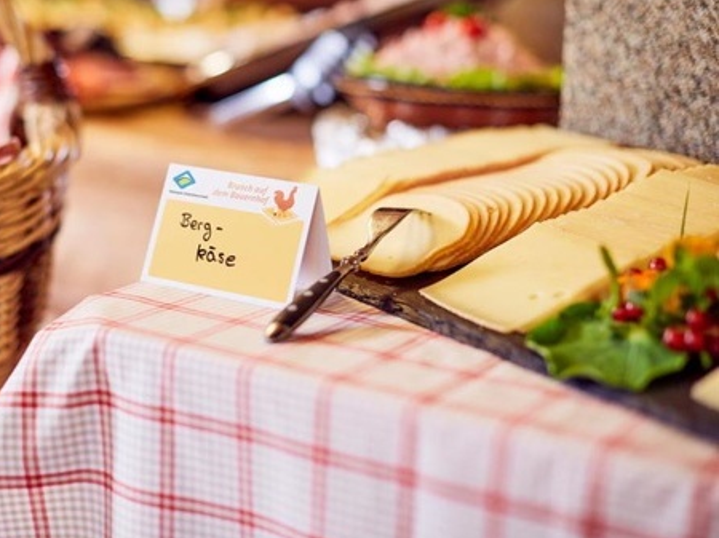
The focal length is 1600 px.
From the lens, the green lettuce leaf at pixel column 603, row 348 is about 38 in away.
With the surface at column 369, row 409 set to zero depth, the plate of food at pixel column 452, row 75 sits at 30 in.
Of the surface at column 43, row 98 and the surface at column 101, row 233, nearest the camera position is the surface at column 43, row 98.
From where the picture was taken, the surface at column 500, row 425 is about 36 in away.
The distance of the green lettuce leaf at pixel column 603, row 348 from the plate of food at pixel column 452, row 75 is about 30 in.
The surface at column 101, row 233 lies at a distance from the surface at column 369, row 409 of about 41 in.
